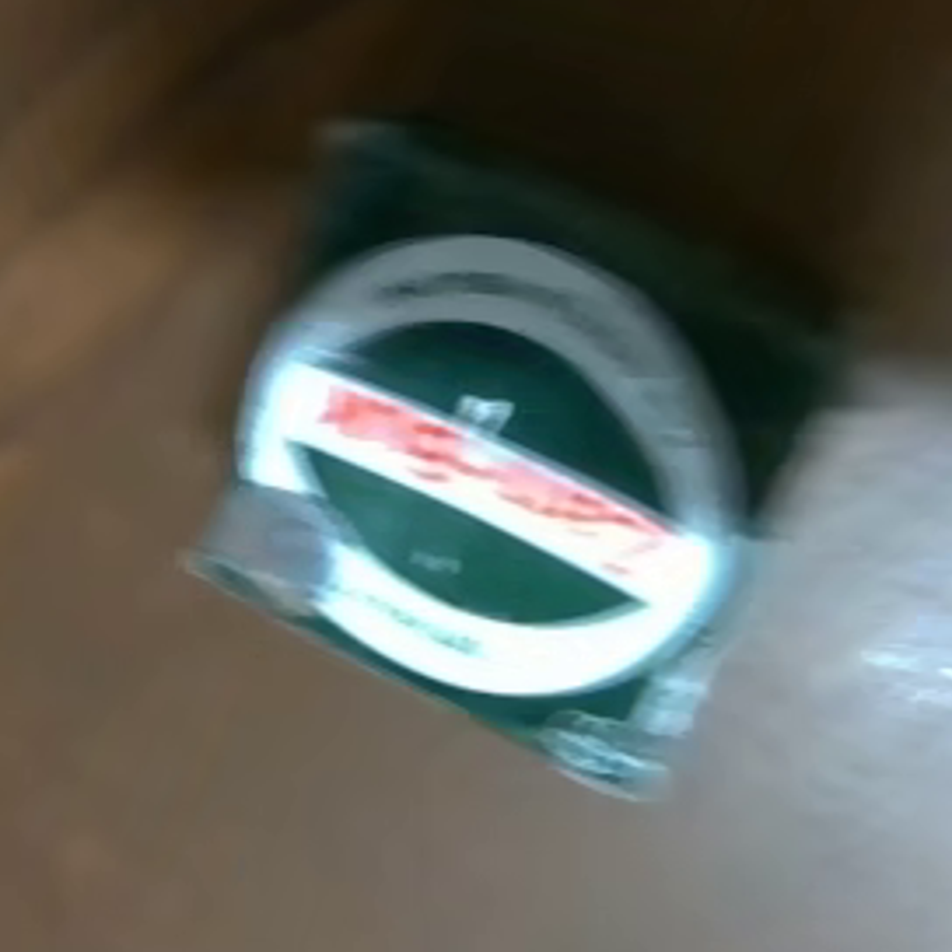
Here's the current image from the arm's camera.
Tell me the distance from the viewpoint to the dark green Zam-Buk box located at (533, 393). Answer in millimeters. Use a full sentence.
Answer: The z-distance from the camera to the dark green Zam-Buk box located at (533, 393) is 125 millimeters.
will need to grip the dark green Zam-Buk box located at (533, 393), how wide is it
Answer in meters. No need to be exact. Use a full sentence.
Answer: The physical width of the dark green Zam-Buk box located at (533, 393) comes out to 0.06 meters.
